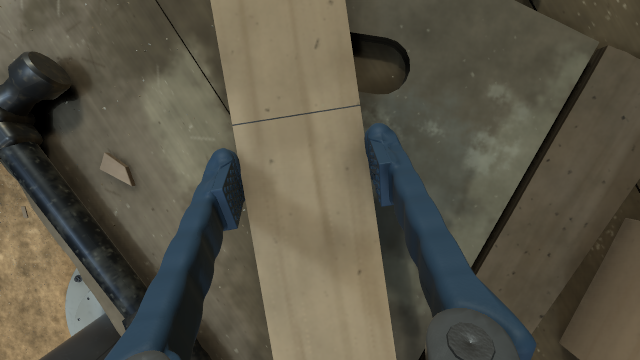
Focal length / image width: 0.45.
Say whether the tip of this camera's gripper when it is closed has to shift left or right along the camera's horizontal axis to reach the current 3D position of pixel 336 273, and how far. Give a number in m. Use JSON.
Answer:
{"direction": "right", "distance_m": 0.019}

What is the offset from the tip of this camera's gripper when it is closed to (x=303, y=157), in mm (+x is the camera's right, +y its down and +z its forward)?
(0, -3, -6)

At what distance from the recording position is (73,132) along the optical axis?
22.5 cm

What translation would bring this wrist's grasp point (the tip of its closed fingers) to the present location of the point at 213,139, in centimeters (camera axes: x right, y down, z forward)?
(-7.0, -2.0, 4.6)

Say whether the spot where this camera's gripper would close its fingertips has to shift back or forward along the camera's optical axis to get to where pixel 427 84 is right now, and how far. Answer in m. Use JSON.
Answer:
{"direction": "forward", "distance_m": 0.027}

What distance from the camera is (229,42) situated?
16.6 cm

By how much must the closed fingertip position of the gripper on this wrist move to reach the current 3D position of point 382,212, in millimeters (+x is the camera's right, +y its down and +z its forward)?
(53, 33, 35)

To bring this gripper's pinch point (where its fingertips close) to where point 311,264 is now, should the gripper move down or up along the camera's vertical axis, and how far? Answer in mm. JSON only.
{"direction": "down", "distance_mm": 60}

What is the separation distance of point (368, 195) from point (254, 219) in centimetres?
6.7

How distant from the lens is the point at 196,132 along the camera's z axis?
0.222 meters

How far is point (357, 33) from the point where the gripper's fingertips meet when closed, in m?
0.099

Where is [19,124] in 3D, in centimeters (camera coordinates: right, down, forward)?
(-21.0, -3.9, 21.0)

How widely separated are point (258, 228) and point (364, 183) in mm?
67

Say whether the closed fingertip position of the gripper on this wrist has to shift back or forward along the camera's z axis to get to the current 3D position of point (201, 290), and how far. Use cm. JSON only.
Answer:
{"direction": "back", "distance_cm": 6.5}

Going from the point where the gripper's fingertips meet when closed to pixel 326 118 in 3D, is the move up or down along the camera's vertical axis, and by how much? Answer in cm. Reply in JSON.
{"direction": "up", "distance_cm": 2.4}

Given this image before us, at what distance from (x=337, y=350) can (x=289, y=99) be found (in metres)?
0.150

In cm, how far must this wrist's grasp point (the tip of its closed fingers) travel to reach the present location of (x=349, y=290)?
8.0

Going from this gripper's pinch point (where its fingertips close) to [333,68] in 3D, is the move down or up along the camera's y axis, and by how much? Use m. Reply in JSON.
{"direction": "up", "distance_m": 0.052}

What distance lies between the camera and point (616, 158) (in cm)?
20.7

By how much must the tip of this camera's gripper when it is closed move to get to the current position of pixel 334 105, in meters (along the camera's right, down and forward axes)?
(0.017, -0.032, -0.008)
